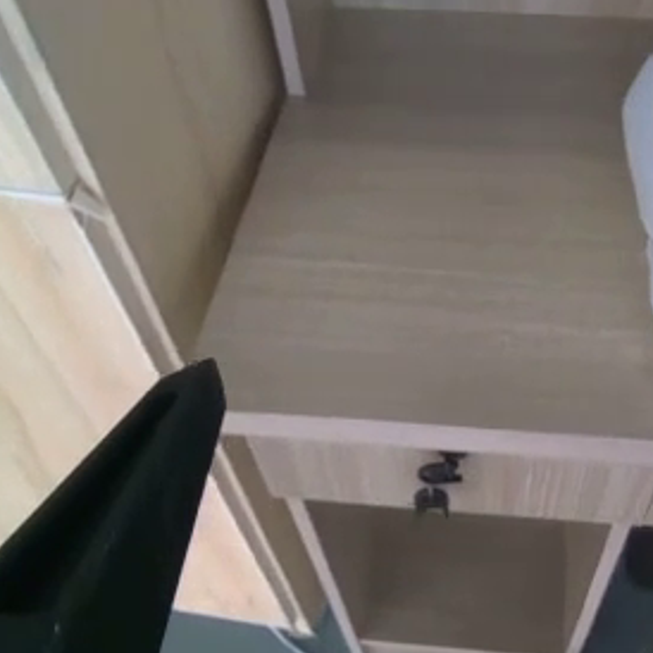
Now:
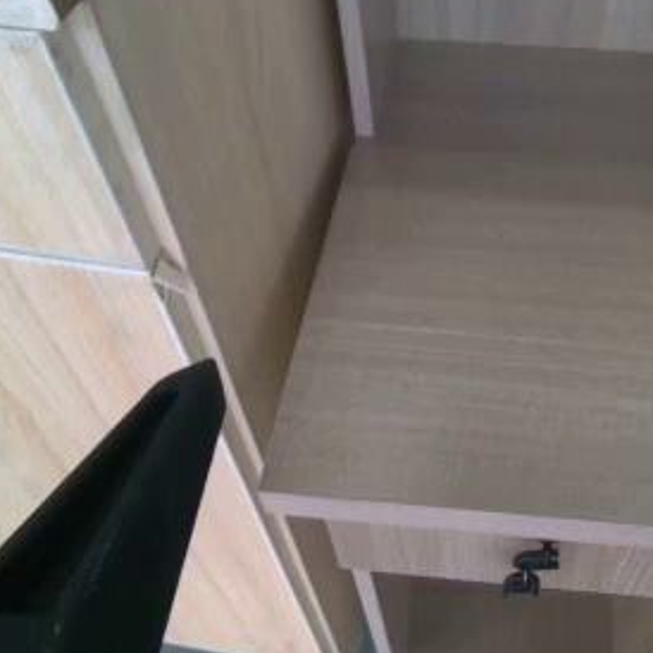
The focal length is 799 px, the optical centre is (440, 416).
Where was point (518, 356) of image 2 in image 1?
[426, 286]
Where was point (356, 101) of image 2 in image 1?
[284, 60]
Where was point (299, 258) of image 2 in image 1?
[230, 207]
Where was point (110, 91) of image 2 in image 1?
[14, 21]
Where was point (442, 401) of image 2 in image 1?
[352, 326]
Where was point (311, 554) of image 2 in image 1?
[260, 501]
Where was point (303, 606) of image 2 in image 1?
[256, 554]
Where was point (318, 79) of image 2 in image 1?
[244, 38]
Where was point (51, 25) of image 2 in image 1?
out of view
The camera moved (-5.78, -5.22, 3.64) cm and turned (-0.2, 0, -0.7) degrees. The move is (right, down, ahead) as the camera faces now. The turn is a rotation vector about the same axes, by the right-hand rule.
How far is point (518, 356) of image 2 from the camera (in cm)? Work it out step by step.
In image 1: (426, 286)
Lens distortion: small
With the camera's turn undone = (426, 286) rotated by (0.2, 0, 0.7) degrees = (428, 283)
Shift in x = 428 − 518 = -90 px
Pixels from centre = 428 − 440 = -12 px
Depth = (focal length × move right − pixels from centre × move ahead) / shift = (799 × (-5.78) − (-12) × 3.64) / (-90) = (-4618.22 − (-43.68)) / (-90) = -4574.54 / (-90) = 50.8 cm
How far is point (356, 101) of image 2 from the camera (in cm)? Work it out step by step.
In image 1: (284, 60)
Lens distortion: small
With the camera's turn undone = (284, 60) rotated by (0.2, 0, 0.7) degrees = (288, 55)
Shift in x = 288 − 356 = -68 px
Pixels from centre = 288 − 440 = -152 px
Depth = (focal length × move right − pixels from centre × move ahead) / shift = (799 × (-5.78) − (-152) × 3.64) / (-68) = (-4618.22 − (-553.28)) / (-68) = -4064.94 / (-68) = 59.8 cm
